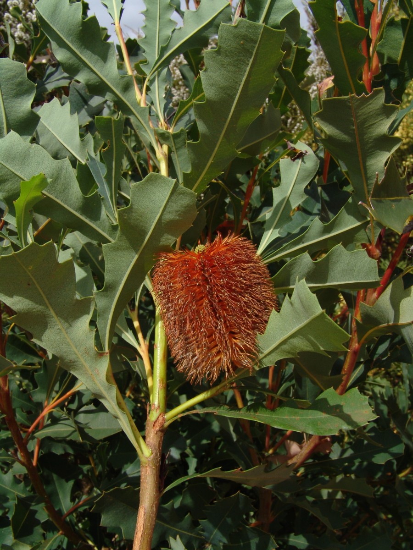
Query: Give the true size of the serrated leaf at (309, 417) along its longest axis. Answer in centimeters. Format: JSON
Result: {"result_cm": 11.5}
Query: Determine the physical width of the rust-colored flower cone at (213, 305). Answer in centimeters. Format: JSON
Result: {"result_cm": 8.1}
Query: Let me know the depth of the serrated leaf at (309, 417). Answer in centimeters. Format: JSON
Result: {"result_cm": 45.3}
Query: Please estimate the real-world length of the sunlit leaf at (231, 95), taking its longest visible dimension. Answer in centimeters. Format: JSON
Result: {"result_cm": 11.3}
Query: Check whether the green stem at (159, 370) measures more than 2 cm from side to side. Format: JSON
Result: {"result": false}
